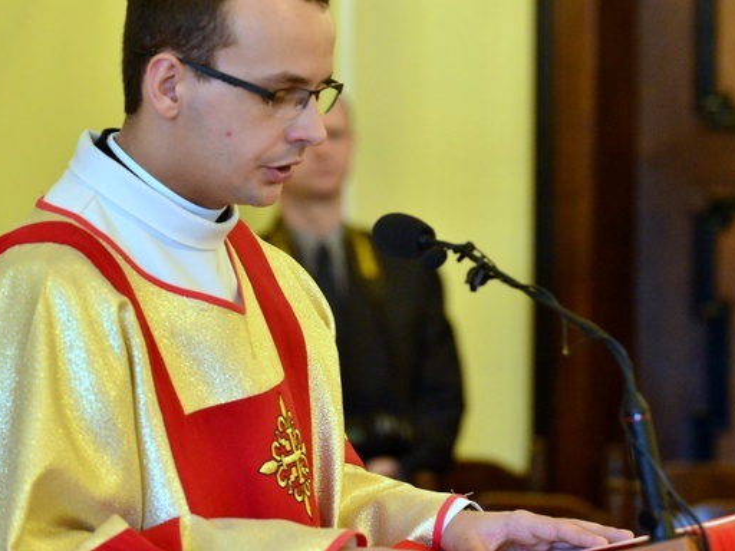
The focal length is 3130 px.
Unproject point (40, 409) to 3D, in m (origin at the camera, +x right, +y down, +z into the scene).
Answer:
(-0.40, 0.17, 3.88)

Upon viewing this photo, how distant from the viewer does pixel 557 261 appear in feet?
40.9

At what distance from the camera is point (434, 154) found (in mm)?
12557

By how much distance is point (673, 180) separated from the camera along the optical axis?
1294 centimetres

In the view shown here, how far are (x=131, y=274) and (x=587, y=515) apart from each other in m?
3.97

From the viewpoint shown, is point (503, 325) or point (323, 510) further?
point (503, 325)

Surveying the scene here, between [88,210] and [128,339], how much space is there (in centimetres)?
28

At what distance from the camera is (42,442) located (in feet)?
12.6

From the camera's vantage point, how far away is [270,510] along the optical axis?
4.40 m

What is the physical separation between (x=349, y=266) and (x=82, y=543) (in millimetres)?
5762

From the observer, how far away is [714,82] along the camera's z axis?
42.0 feet

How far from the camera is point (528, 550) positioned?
15.0ft

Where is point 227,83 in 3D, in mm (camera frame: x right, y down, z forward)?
(-191, -262, 4286)

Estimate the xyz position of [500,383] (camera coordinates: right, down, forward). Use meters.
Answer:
(0.54, 0.44, 12.84)

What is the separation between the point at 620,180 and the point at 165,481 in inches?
347

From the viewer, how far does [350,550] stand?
3.86 m

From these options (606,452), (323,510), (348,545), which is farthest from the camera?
(606,452)

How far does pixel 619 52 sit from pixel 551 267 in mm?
974

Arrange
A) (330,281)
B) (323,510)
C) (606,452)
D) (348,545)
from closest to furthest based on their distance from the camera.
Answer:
(348,545), (323,510), (330,281), (606,452)

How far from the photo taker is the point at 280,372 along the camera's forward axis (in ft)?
15.5

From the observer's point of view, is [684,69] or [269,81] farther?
[684,69]

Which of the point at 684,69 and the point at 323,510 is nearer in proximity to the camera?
the point at 323,510

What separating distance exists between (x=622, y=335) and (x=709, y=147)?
2.80ft
